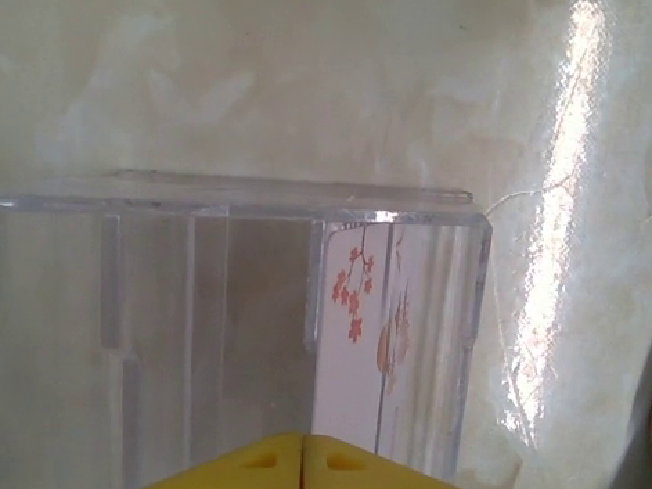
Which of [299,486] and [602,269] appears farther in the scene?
[602,269]

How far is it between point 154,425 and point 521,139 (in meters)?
0.13

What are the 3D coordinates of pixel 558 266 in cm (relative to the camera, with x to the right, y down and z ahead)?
(6.6, 0.6, 15.6)

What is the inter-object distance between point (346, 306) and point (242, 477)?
3.00 inches

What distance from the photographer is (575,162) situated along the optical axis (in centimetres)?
15.2

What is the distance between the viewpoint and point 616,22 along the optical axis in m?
0.15

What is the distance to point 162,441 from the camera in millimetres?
147

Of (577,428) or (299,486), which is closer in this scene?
(299,486)

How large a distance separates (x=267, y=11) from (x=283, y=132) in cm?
2.9

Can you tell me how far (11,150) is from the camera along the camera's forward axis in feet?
0.43

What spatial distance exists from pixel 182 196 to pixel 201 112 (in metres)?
0.02

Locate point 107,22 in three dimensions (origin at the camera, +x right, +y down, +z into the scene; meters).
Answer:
(-0.052, -0.053, 0.129)

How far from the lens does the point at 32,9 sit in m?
0.13

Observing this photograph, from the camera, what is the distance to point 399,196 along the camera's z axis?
14.6cm

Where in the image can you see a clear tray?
(172, 327)

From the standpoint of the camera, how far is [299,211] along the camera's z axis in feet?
0.47

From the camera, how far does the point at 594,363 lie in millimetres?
163

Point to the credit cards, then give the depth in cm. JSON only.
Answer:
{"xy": [371, 327], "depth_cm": 14.8}

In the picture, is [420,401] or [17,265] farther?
[420,401]
